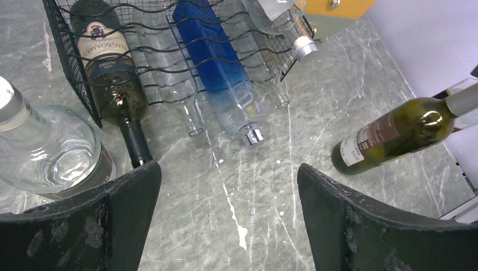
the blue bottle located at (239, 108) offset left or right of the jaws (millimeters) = 6 right
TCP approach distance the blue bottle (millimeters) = 206
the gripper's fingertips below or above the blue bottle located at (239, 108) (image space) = below
